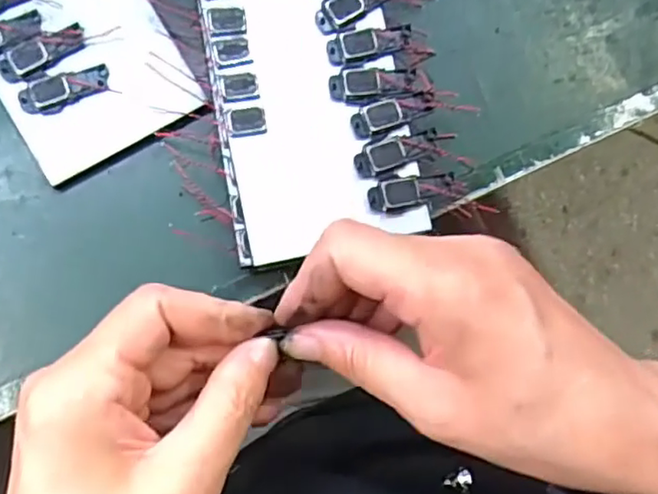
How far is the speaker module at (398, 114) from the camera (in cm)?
27.6
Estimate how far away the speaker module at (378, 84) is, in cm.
27.8
